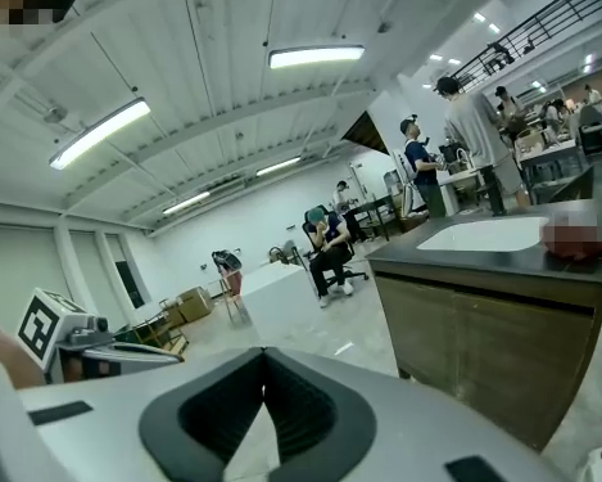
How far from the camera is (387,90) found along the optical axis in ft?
9.345

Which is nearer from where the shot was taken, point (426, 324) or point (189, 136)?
point (426, 324)

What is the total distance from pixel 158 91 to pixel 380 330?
3.165 m

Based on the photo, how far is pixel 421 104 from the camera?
2.776m

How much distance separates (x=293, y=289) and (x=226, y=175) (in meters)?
3.109

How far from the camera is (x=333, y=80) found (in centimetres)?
268.5

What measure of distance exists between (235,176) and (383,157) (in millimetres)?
3881

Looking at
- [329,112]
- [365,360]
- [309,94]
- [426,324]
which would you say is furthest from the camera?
[329,112]

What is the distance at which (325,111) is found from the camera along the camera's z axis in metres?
3.537

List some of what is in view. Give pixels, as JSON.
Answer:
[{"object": "cabinet", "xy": [489, 338]}]

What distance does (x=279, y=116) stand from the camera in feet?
10.249

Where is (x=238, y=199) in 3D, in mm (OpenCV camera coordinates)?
(-1450, -984, 4330)

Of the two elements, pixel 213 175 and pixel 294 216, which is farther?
pixel 294 216

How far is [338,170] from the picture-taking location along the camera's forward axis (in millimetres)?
4897

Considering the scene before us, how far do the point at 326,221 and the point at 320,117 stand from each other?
2.613 metres

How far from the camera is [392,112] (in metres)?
3.122

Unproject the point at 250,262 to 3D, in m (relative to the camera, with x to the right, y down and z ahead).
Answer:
(-1.151, 0.502, 4.335)

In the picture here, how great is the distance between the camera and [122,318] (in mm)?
2589
